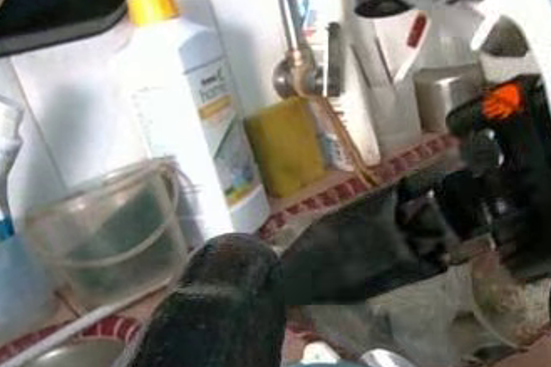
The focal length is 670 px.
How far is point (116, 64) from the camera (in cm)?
56.4
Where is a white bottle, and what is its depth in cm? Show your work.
Position in the image: (176, 77)
Edges: (141, 129), (237, 101)
Span in pixels = √((237 - 141)² + (129 - 101)²) = 100 px
Physical span ≈ 8.7 cm
Depth = focal length × physical span / span in pixels = 670 × 8.7 / 100 = 58.3 cm
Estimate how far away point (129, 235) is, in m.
0.532
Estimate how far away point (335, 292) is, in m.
0.222
